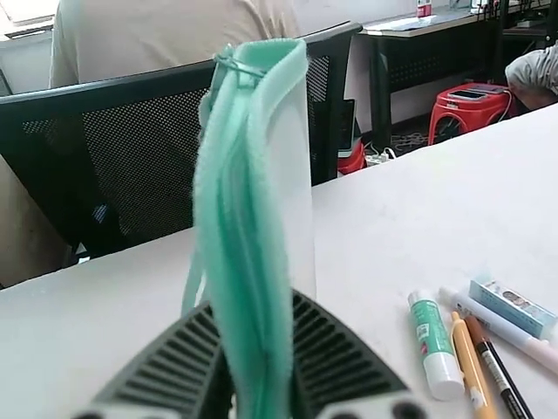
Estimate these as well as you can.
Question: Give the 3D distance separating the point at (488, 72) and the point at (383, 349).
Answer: The distance is about 95.8 in.

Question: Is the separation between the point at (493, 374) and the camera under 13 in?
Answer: Yes.

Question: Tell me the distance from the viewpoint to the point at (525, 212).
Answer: 15.3 in.

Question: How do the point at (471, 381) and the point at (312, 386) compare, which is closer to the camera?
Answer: The point at (312, 386) is nearer the lens.

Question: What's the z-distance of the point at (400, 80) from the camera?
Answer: Around 86.7 in.

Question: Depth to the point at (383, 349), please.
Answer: Maybe 11.3 in.

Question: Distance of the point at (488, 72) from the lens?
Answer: 88.8 in, roughly.

